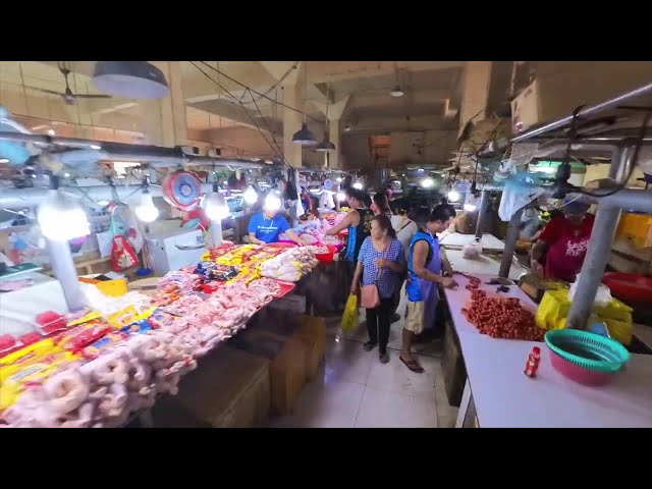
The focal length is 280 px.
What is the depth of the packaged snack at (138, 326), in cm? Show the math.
Opposite edges: (121, 332), (149, 322)
True size ≈ 28.7 cm
Size in pixels = √((149 - 121)² + (332 - 322)²) = 30 px
Depth = focal length × true size / size in pixels = 280 × 28.7 / 30 = 267.9 cm
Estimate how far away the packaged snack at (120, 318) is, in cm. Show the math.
Opposite edges: (108, 324), (137, 310)
True size ≈ 32.7 cm
Size in pixels = √((137 - 108)² + (324 - 310)²) = 32 px
Depth = focal length × true size / size in pixels = 280 × 32.7 / 32 = 286.1 cm
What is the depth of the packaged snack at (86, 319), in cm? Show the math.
Opposite edges: (67, 323), (101, 315)
True size ≈ 34.3 cm
Size in pixels = √((101 - 67)² + (323 - 315)²) = 35 px
Depth = focal length × true size / size in pixels = 280 × 34.3 / 35 = 274.4 cm
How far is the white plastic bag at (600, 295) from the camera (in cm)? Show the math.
Opposite edges: (569, 290), (612, 298)
True size ≈ 37.7 cm
Size in pixels = √((612 - 569)² + (298 - 290)²) = 44 px
Depth = focal length × true size / size in pixels = 280 × 37.7 / 44 = 239.9 cm
